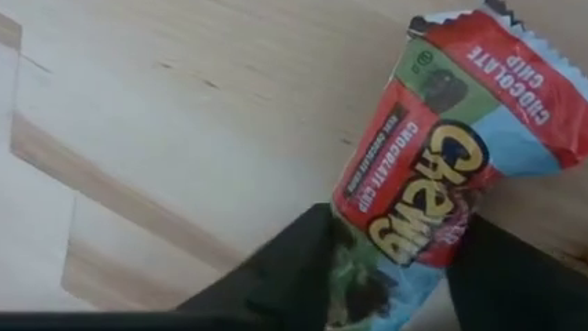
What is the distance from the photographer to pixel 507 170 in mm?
73

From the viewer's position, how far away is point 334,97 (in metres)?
0.099

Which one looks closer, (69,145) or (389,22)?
(389,22)

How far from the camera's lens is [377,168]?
0.271ft

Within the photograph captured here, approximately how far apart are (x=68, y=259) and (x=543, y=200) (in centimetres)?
14.1

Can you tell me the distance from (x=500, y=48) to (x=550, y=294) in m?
0.038

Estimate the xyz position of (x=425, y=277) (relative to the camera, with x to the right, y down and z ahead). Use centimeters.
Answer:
(2.6, 2.2, 8.6)

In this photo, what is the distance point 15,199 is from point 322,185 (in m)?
0.103

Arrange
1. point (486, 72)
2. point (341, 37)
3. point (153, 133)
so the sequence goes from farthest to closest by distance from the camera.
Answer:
point (153, 133) → point (341, 37) → point (486, 72)

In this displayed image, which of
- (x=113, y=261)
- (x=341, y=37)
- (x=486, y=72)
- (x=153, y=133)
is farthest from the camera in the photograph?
(x=113, y=261)

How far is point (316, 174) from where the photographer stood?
108mm

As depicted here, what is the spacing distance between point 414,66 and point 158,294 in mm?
108

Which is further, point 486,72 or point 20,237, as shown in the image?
point 20,237

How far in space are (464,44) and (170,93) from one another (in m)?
0.074

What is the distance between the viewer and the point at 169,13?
10.6 centimetres

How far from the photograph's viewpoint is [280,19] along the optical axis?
3.81 inches

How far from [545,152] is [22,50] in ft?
0.429

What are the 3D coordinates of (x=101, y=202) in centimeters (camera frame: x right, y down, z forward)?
(-5.5, 1.0, 13.7)

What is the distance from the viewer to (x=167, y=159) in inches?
4.83

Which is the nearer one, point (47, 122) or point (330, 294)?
point (330, 294)

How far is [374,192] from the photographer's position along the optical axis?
0.084m

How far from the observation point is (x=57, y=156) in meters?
0.137

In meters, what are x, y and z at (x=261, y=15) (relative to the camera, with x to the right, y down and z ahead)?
(-0.007, -0.033, 0.098)
